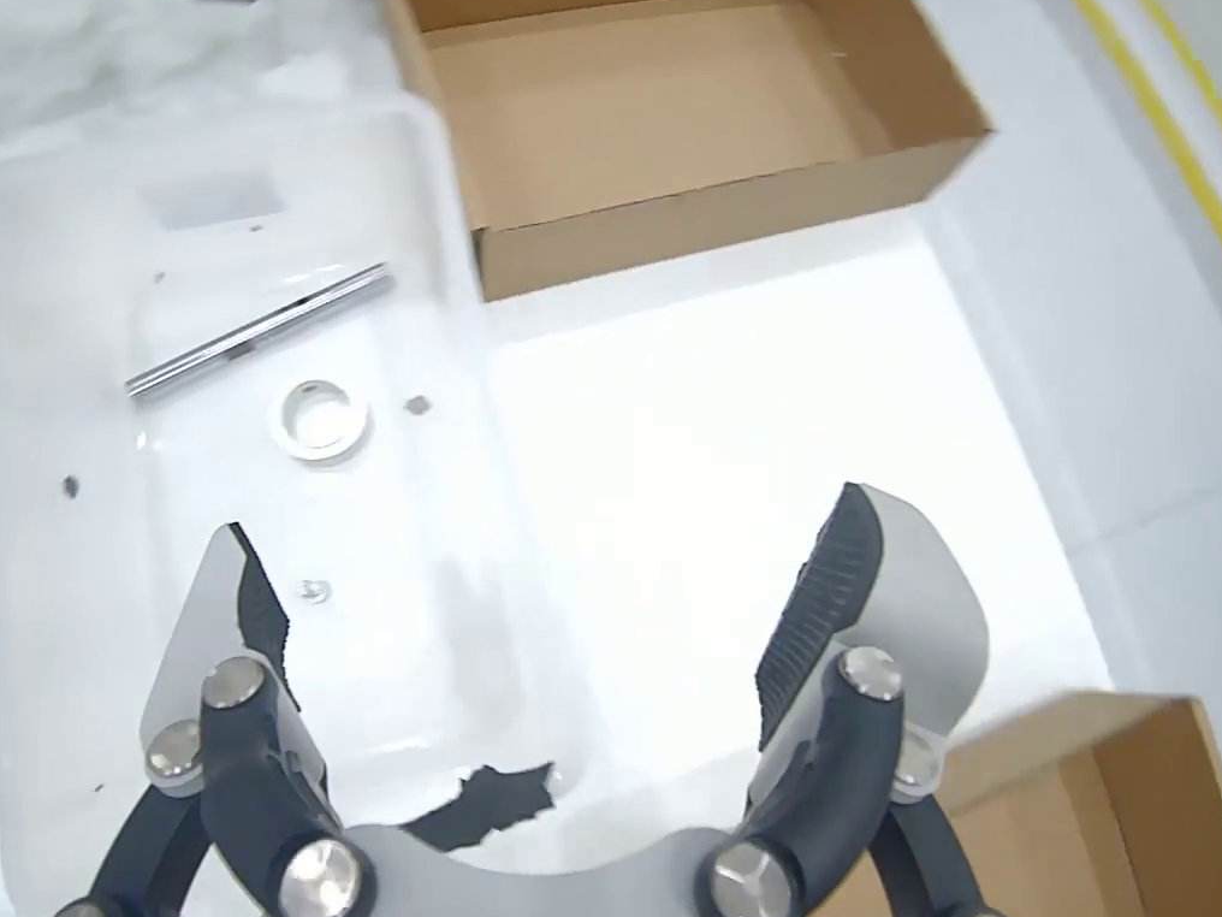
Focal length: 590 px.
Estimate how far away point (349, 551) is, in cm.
29.6
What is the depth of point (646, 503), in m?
0.320
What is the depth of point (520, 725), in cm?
28.7
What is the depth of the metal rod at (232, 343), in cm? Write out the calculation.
Real span: about 15.2 cm
Edges: (126, 392), (392, 271)
Span in pixels = sqrt((392 - 126)^2 + (392 - 271)^2) = 292 px
Distance = focal length * real span / span in pixels = 590 * 15.2 / 292 = 30.7 cm
